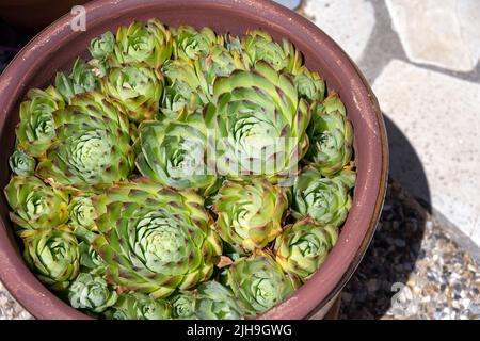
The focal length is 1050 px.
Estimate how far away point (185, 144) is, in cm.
83.9
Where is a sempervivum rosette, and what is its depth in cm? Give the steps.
Position in the image: (155, 238)
Opposite edges: (94, 204), (212, 269)
Span in the image = √((212 − 94)² + (269 − 204)²) = 135 px
Actual span ≈ 10.5 cm
Distance = focal length × actual span / span in the image = 1050 × 10.5 / 135 = 81.7 cm
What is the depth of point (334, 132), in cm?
87.8
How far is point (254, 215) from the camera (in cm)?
81.9
